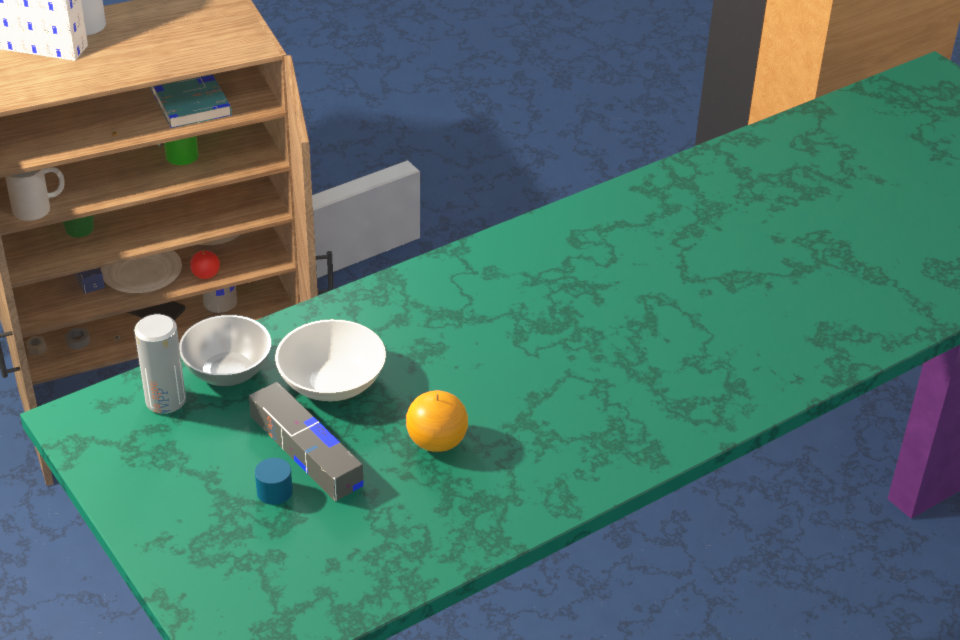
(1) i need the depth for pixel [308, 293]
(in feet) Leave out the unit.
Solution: 10.8
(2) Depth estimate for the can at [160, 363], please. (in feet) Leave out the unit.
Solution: 6.9
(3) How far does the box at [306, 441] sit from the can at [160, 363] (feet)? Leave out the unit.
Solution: 0.7
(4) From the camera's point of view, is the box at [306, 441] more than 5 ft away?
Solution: Yes.
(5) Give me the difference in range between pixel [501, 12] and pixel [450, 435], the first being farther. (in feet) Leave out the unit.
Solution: 8.6
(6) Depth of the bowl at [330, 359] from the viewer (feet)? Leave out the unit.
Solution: 7.4
